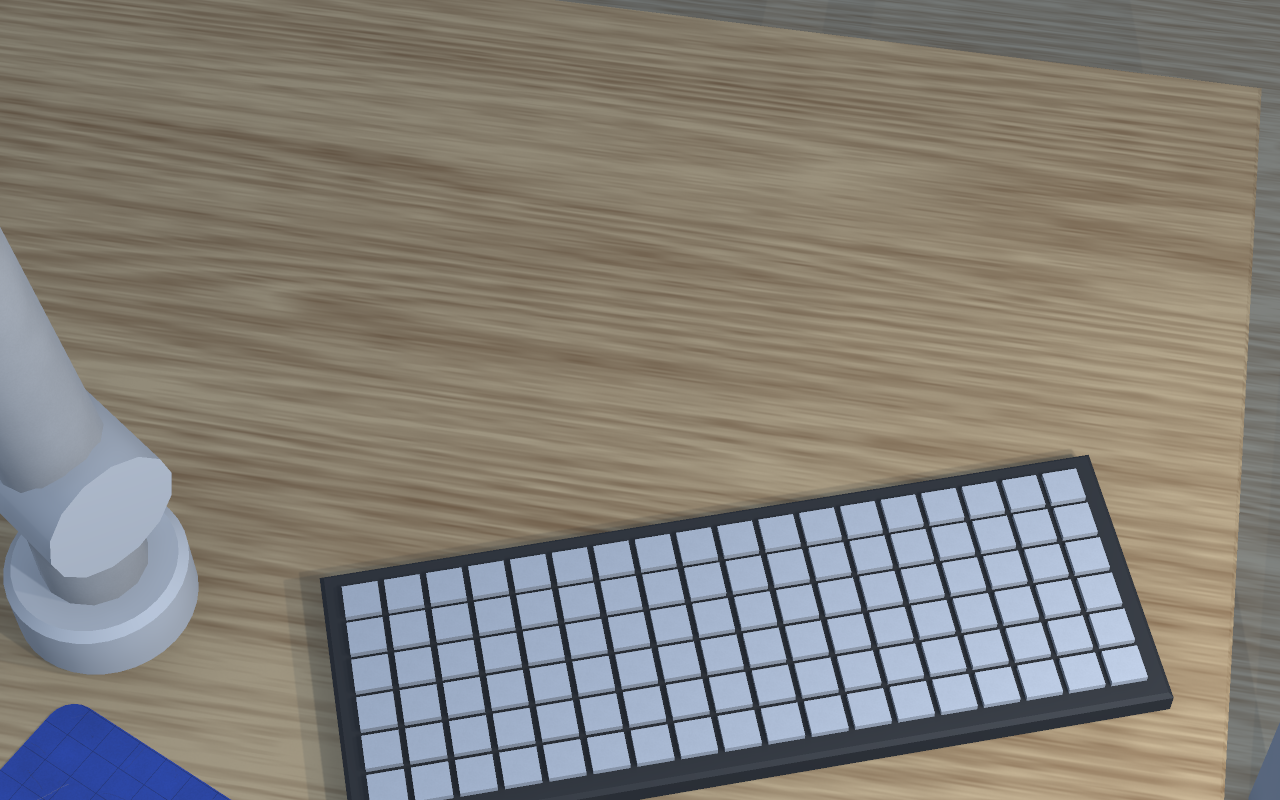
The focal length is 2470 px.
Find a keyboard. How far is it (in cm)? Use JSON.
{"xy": [742, 643], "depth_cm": 108.7}
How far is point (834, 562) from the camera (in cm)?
110.7
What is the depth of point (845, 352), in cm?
119.7
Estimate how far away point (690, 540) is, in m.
1.11
